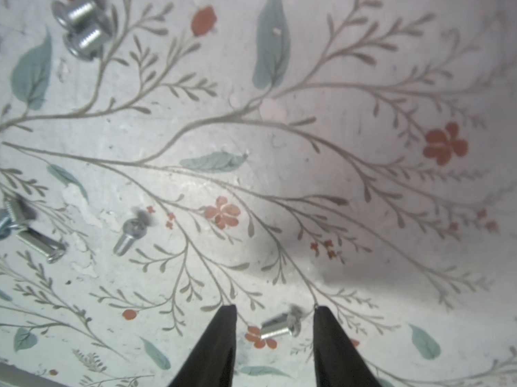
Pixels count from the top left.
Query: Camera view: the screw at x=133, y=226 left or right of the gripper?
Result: Left.
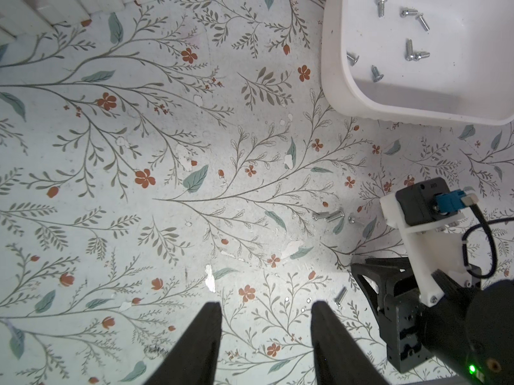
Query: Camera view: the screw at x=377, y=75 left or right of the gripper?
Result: Right.
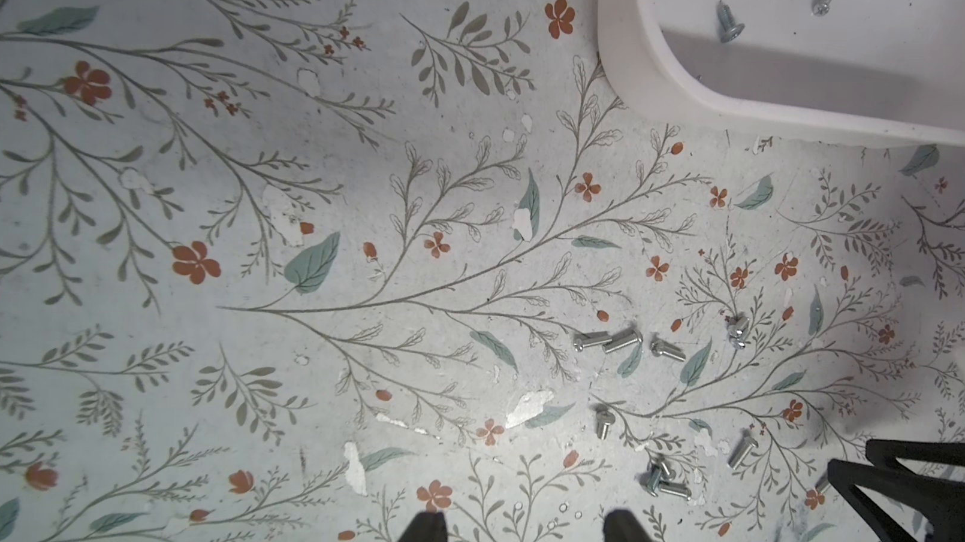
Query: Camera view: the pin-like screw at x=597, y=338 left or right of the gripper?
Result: Right.
